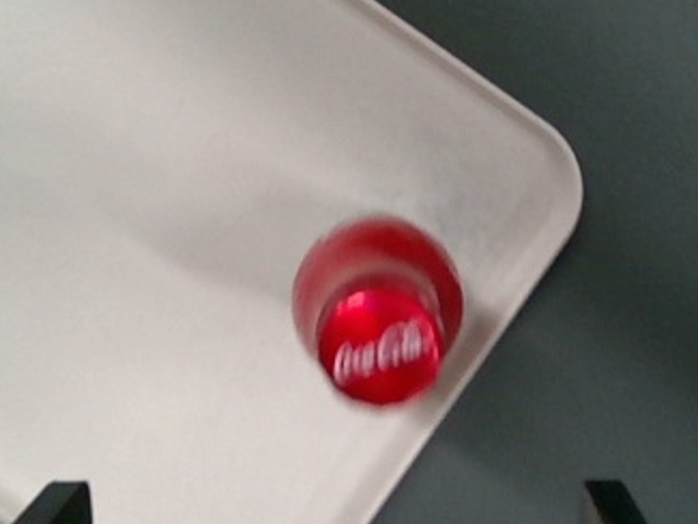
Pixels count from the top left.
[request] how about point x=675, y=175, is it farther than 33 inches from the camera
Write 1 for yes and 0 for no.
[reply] 0
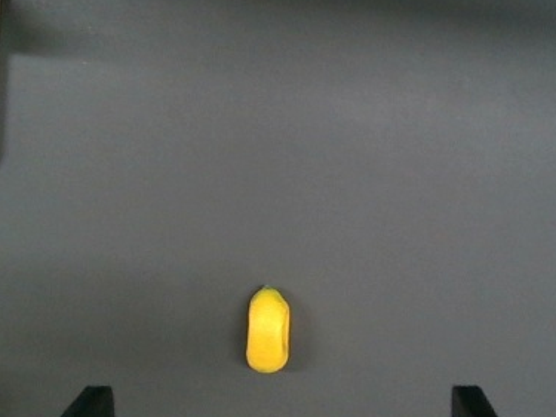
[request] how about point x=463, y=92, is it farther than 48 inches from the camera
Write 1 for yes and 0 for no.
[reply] 0
